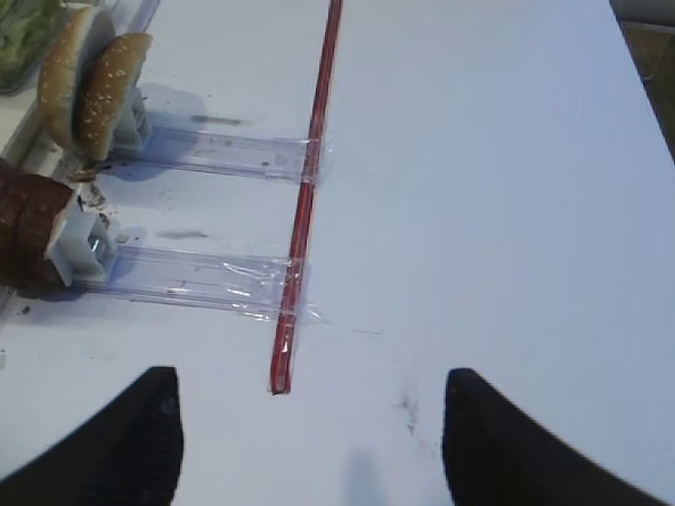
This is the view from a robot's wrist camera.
The red strip located at (305, 194) is located 10.7 inches from the end effector's fingertips.
The patties located at (2, 222) lies ahead of the gripper tips, along the gripper axis, by 6.7 inches.
Measured sideways from the fingers, the position of the patties located at (2, 222) is 6.1 inches to the left.
